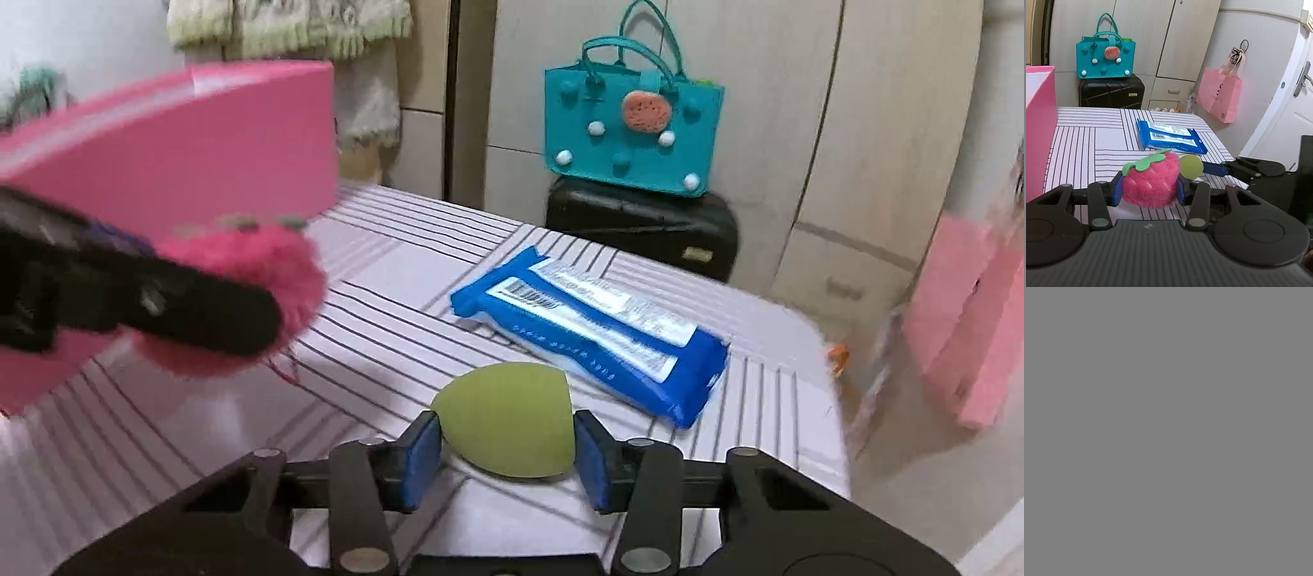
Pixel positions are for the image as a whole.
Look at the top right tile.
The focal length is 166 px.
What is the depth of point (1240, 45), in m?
0.76
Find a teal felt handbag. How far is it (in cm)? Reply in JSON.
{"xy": [1105, 56], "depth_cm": 70.3}
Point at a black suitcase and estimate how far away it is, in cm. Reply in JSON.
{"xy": [1111, 92], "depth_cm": 82.1}
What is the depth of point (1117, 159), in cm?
25.6
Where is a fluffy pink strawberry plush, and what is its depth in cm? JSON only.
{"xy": [1150, 181], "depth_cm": 13.6}
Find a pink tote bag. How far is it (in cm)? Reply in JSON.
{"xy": [1220, 95], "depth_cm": 87.1}
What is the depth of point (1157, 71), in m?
1.06
